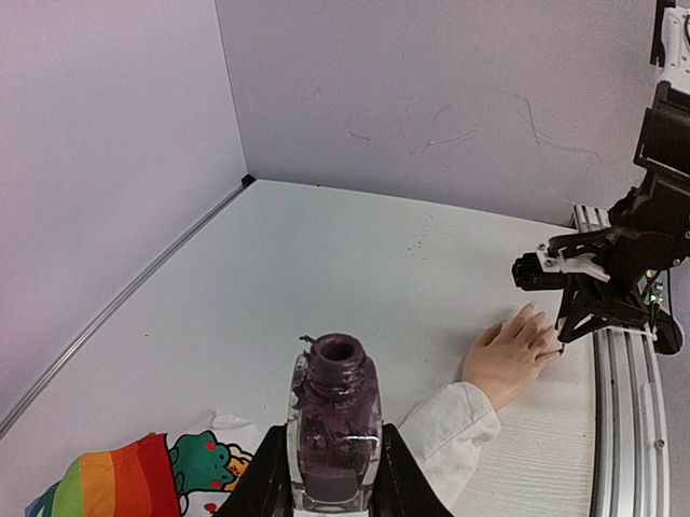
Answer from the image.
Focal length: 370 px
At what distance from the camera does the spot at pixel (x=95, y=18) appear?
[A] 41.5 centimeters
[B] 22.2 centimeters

A

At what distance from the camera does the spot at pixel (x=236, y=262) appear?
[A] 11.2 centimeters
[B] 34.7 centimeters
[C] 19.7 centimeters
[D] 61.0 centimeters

D

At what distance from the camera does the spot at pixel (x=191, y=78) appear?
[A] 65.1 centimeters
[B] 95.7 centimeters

A

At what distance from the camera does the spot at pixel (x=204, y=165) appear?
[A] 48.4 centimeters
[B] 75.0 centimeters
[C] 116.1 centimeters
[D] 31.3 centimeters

B

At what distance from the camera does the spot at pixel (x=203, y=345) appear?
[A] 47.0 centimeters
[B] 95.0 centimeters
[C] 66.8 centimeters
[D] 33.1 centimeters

A

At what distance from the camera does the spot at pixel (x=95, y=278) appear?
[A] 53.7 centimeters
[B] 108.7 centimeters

A

